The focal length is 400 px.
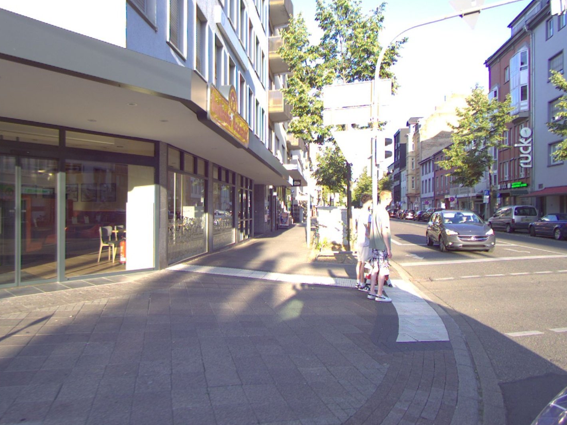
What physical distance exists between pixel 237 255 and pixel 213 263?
1989mm

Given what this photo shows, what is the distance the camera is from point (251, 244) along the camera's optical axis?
15.2m

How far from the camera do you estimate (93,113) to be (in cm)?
603

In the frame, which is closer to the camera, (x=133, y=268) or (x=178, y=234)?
(x=133, y=268)

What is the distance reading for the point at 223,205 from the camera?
1523 centimetres

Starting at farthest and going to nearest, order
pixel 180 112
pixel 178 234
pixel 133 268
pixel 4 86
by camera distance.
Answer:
pixel 178 234
pixel 133 268
pixel 180 112
pixel 4 86

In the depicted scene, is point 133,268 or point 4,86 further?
point 133,268

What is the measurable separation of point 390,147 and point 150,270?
18.4ft

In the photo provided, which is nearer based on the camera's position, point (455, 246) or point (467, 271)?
point (467, 271)

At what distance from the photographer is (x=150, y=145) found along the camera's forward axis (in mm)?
8121

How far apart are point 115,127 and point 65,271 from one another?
281cm

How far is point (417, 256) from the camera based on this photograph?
13.2 m

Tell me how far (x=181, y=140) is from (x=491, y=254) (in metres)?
10.2

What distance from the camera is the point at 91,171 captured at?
1566 cm

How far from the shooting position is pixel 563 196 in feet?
99.0

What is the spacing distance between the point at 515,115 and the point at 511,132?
766 centimetres

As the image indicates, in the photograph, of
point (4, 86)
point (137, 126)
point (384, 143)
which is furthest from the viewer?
point (384, 143)

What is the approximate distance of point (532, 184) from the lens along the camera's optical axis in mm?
34307

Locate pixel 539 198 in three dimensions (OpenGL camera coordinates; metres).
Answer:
(20.08, 1.10, -33.46)

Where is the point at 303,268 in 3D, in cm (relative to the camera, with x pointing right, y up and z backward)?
(46, -129, -962)

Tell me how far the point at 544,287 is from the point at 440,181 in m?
57.1

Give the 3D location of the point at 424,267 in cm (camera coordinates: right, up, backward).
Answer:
(362, -138, -1070)

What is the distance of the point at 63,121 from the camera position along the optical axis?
257 inches
